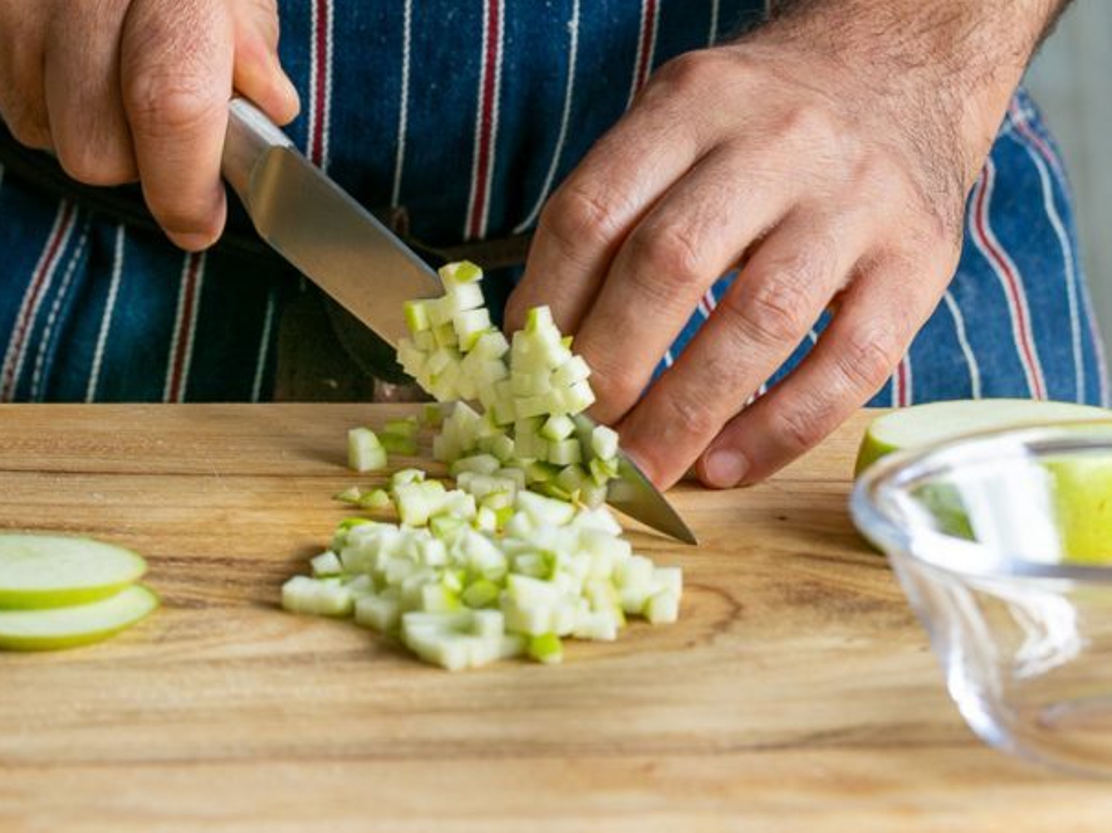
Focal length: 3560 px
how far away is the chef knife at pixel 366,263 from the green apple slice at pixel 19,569 0.172 m
